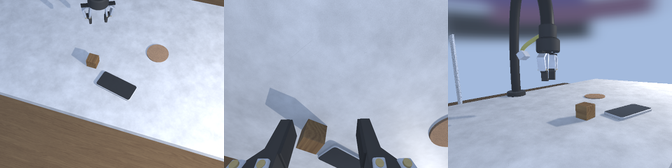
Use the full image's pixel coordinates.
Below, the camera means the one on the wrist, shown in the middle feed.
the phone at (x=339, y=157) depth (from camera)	29.9 cm
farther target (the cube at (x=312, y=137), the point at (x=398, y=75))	the cube at (x=312, y=137)
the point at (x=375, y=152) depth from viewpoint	7.9 cm
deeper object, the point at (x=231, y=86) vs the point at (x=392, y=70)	the point at (x=231, y=86)
